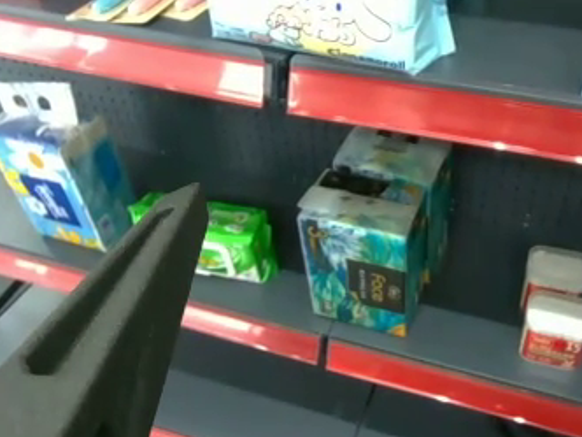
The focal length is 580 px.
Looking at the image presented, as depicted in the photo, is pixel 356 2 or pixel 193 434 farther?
pixel 193 434

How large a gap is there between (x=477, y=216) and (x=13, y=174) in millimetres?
666

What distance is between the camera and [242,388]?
3.549ft

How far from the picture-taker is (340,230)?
2.140 feet

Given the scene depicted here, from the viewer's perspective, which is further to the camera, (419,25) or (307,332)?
(307,332)

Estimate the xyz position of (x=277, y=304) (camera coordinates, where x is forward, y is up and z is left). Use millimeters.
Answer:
(798, -119, 14)

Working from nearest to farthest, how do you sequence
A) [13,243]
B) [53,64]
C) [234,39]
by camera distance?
[234,39]
[53,64]
[13,243]

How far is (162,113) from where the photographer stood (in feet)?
3.236

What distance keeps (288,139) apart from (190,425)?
53.0 cm

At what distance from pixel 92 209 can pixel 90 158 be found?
70 mm

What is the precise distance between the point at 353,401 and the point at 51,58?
2.430ft

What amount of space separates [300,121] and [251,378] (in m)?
0.507

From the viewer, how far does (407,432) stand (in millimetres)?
987

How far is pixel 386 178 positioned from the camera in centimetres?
68.8

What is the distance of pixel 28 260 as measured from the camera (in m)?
0.900

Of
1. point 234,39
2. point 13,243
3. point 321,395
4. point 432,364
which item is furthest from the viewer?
point 321,395

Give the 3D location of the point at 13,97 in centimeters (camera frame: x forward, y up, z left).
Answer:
(84.8, 16.2, 36.7)

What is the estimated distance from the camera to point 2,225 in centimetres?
95.0

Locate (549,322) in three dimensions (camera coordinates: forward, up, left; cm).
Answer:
(65.0, -12.6, -31.2)

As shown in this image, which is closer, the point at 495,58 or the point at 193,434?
the point at 495,58

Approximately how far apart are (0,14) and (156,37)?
18.0 centimetres

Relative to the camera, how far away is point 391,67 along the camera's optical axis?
47.1 centimetres

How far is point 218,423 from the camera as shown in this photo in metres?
1.034
